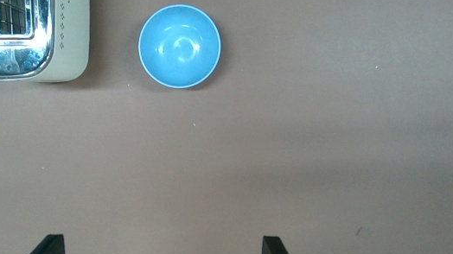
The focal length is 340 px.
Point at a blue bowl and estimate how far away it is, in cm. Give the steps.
Location: (180, 37)
Edges: (179, 4), (179, 87)
Size in pixels = 87 - 4 = 83 px
True size ~ 13.6 cm
Depth = focal length * true size / size in pixels = 340 * 13.6 / 83 = 55.7 cm
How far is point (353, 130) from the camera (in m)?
0.60
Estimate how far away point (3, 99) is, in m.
0.61
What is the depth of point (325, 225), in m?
0.62
